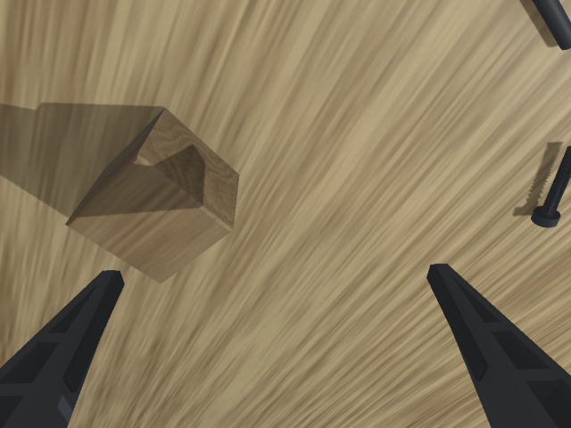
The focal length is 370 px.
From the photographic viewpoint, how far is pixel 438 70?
14.5 centimetres

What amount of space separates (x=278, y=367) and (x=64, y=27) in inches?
9.17

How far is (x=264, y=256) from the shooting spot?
19.9 cm

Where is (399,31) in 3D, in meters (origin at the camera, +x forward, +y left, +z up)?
(0.136, -0.042, 0.067)

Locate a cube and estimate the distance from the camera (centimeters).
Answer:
(160, 200), 12.5 centimeters

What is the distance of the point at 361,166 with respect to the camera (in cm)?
16.9

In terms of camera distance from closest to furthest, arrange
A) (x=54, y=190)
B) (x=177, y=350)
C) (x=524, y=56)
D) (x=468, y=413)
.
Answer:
1. (x=524, y=56)
2. (x=54, y=190)
3. (x=177, y=350)
4. (x=468, y=413)

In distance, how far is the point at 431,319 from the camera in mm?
239

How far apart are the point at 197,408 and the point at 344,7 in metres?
0.295

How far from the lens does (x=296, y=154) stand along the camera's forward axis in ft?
0.538

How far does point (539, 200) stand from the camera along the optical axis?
185 millimetres

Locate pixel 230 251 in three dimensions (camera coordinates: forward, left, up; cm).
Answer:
(19.6, 2.9, -2.0)

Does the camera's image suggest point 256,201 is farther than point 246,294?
No

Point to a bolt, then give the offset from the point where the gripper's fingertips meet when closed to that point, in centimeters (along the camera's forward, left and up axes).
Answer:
(554, 195), offset (7.6, -12.9, 2.5)

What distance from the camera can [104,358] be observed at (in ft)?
0.813

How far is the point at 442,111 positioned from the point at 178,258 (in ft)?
0.405

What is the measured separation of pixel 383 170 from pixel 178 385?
0.217 meters

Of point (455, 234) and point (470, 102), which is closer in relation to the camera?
point (470, 102)

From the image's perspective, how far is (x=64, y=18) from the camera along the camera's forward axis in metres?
0.129
